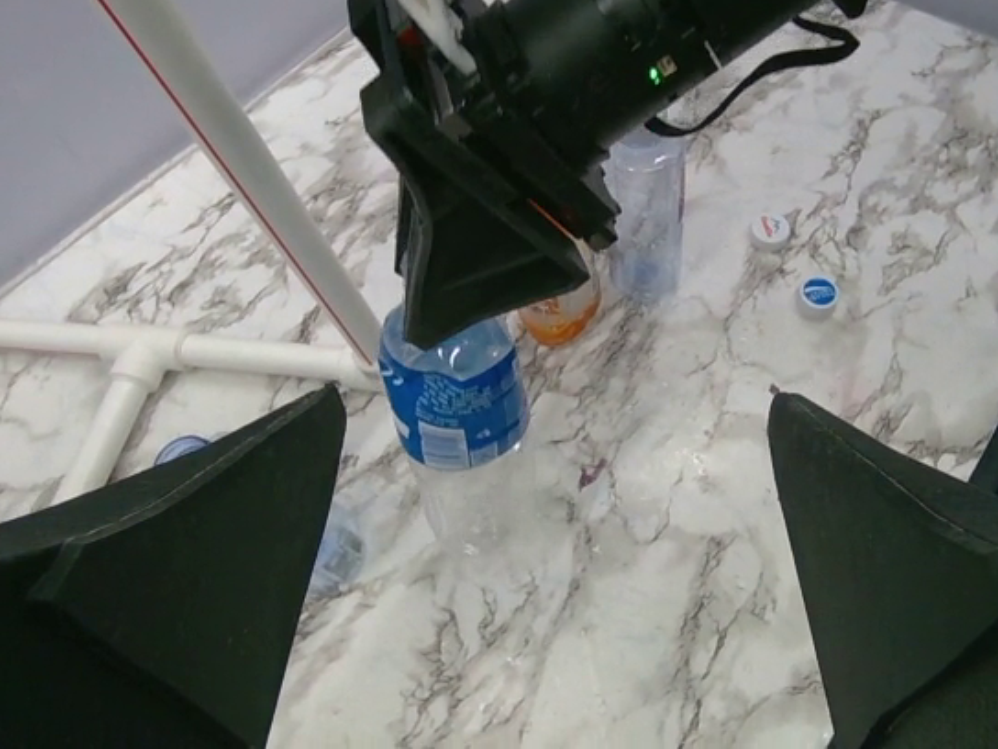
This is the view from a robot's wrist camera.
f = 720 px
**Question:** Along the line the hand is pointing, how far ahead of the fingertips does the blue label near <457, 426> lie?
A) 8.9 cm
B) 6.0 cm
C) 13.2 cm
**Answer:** A

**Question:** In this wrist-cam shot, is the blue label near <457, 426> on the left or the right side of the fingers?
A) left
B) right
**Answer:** A

